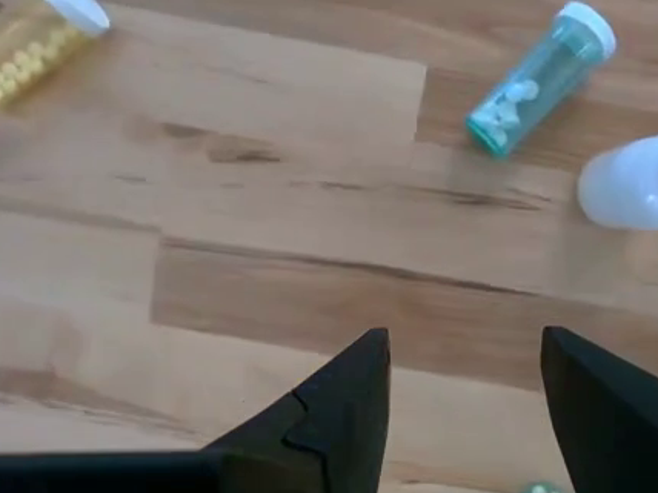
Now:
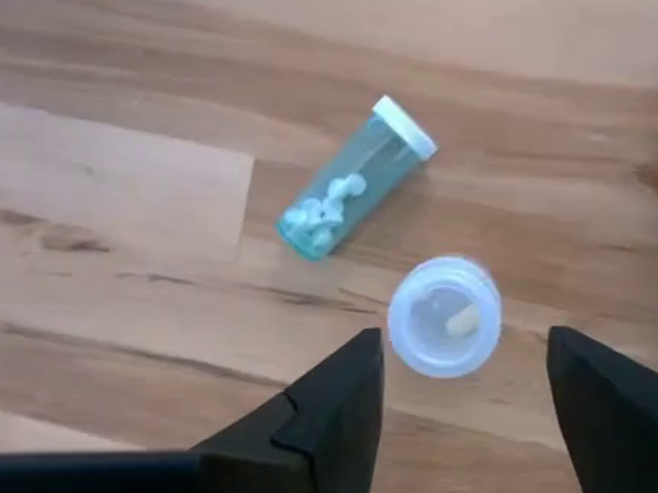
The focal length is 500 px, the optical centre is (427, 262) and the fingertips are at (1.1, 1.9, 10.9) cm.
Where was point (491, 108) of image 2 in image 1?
[646, 21]
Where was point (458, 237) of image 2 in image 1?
[618, 138]
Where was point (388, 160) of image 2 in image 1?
[565, 66]
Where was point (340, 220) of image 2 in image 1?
[518, 122]
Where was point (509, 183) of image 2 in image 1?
out of view
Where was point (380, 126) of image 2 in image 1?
[567, 31]
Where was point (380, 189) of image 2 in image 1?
[556, 93]
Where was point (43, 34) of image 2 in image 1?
out of view
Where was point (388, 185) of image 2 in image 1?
[564, 89]
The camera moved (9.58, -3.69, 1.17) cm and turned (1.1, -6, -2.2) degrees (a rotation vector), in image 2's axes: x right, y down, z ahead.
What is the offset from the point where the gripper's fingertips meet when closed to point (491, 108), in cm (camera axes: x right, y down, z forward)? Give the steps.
In image 1: (646, 21)
Lens distortion: small
Without the rotation = (646, 21) rotated by (-1.1, 6, 2.2) degrees = (719, 30)
Parallax in x = 719 − 491 = 228 px
Pixels from centre = 719 − 427 = 292 px
Depth = (focal length × move right − pixels from centre × move ahead) / parallax = (500 × 9.58 − 292 × 1.17) / 228 = (4790 − 341.64) / 228 = 4448.36 / 228 = 19.5 cm
Right of the camera = (x − centre x) × depth / focal length = (491 − 427) × 19.5 / 500 = 2.5 cm
Down from the camera = (y − centre y) × depth / focal length = (108 − 262) × 19.5 / 500 = -6.0 cm
From the fingertips = (right, down, depth) − fingertips = (2.5, -6.0, 19.5) − (1.1, 1.9, 10.9) = (1.4, -7.9, 8.6) cm
Is that point where the fingertips would close? no
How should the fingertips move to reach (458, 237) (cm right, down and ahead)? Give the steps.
In image 1: (618, 138)
Lens distortion: small
Without the rotation = (618, 138) rotated by (-1.1, 6, 2.2) degrees = (684, 151)
Parallax in x = 684 − 458 = 226 px
Pixels from centre = 684 − 427 = 257 px
Depth = (focal length × move right − pixels from centre × move ahead) / parallax = (500 × 9.58 − 257 × 1.17) / 226 = (4790 − 300.69) / 226 = 4489.31 / 226 = 19.9 cm
Right of the camera = (x − centre x) × depth / focal length = (458 − 427) × 19.9 / 500 = 1.2 cm
Down from the camera = (y − centre y) × depth / focal length = (237 − 262) × 19.9 / 500 = -1.0 cm
From the fingertips = (right, down, depth) − fingertips = (1.2, -1.0, 19.9) − (1.1, 1.9, 10.9) = (0.1, -2.9, 9.0) cm
Is that point where the fingertips would close? no
